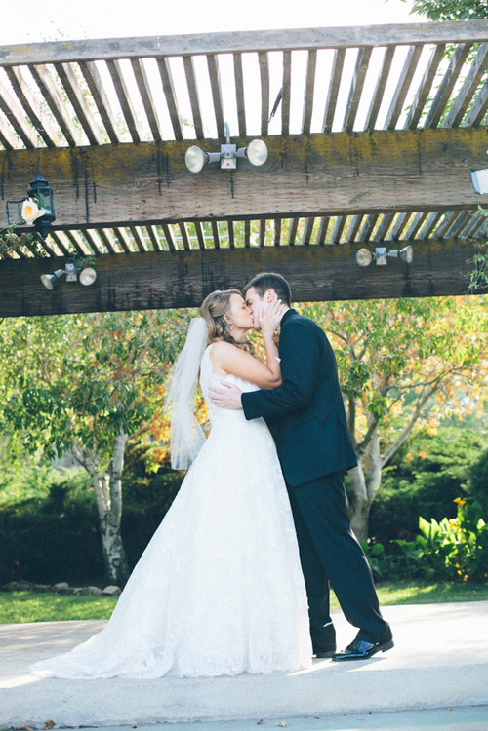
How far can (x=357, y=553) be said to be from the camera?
3.52 metres

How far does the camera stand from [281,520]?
11.9 feet

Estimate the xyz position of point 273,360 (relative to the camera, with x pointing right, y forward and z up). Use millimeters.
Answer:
(160, 3881, 29)

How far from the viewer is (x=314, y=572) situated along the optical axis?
3742 mm

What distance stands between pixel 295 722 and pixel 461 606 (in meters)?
2.84

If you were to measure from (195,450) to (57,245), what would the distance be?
9.03 feet

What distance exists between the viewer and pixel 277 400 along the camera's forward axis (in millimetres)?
3621

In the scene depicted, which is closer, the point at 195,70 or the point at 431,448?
the point at 195,70

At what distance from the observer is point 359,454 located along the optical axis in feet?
38.9

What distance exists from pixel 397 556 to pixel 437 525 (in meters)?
1.26

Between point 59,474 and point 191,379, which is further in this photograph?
point 59,474

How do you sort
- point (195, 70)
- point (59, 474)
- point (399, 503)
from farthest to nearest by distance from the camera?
point (59, 474)
point (399, 503)
point (195, 70)

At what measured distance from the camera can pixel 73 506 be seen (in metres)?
12.8

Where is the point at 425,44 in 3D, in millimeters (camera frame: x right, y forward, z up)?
(914, 3646, 1624)

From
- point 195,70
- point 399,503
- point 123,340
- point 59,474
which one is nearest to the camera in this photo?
point 195,70

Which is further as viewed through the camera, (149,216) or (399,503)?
(399,503)

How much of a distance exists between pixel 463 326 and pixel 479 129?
17.7ft

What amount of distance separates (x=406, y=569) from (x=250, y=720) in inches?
305

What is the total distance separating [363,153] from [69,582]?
400 inches

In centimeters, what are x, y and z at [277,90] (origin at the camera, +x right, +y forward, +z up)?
(19, 418, 160)

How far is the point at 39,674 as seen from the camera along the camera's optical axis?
3.41 metres

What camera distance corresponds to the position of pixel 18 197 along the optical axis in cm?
454

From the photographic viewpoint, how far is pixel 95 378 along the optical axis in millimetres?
9516
